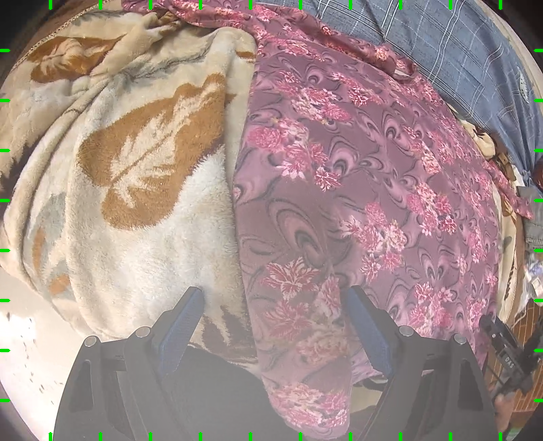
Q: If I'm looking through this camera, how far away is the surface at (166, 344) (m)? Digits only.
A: 0.066
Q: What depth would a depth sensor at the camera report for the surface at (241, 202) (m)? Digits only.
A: 0.104
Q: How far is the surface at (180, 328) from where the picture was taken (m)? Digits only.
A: 0.080
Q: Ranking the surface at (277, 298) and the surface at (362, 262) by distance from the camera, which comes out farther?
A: surface at (362, 262)
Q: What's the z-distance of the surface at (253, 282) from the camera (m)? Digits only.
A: 0.097
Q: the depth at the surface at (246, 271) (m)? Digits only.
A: 0.098
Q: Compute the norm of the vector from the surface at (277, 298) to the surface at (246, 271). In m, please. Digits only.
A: 0.019
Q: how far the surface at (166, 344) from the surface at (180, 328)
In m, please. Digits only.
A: 0.014
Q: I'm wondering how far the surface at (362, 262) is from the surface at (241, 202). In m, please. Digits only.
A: 0.084
